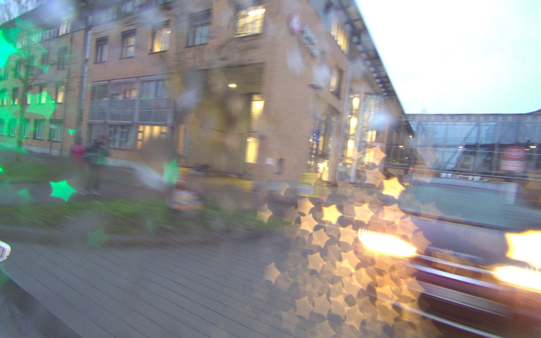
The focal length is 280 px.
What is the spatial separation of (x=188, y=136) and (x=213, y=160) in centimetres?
289

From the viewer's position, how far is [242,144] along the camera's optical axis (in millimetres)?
21282

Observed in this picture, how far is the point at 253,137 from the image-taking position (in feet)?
71.5

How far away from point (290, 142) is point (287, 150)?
0.55 m

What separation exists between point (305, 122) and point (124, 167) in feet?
44.8

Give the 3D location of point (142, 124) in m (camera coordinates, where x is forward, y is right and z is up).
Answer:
(19.69, -9.17, 3.56)

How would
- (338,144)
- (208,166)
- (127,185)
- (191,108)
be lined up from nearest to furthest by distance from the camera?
(191,108) → (127,185) → (208,166) → (338,144)

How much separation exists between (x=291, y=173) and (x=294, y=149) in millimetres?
1463

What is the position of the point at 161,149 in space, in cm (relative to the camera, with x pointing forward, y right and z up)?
(1915, -756, 177)

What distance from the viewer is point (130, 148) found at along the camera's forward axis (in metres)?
20.5

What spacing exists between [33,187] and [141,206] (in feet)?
14.4

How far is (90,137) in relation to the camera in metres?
23.9

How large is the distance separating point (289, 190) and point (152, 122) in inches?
417

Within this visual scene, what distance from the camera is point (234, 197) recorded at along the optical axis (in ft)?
37.1

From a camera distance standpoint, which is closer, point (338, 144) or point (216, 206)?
point (216, 206)

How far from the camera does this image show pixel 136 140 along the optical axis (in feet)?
66.3

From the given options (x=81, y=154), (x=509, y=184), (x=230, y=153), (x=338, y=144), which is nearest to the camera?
(x=81, y=154)

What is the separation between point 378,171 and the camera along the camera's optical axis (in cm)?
4230

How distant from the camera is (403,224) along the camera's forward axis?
3042 millimetres

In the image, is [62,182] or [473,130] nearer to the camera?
[62,182]

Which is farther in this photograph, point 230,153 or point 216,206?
point 230,153

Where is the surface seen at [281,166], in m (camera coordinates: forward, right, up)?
(16.16, 0.60, 0.55)

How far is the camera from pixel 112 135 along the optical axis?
21.7m
